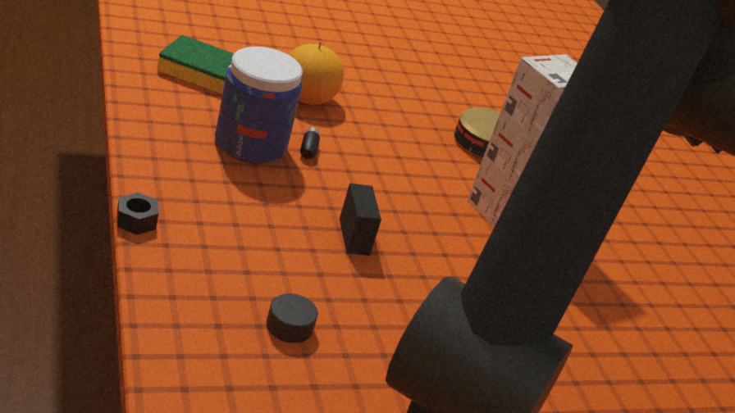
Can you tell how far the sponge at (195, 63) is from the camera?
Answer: 119.8 centimetres.
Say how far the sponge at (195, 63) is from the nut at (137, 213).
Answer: 32.1 centimetres.
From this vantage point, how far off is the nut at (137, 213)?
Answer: 93.8 centimetres.
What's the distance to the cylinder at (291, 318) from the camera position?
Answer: 86.7 centimetres.
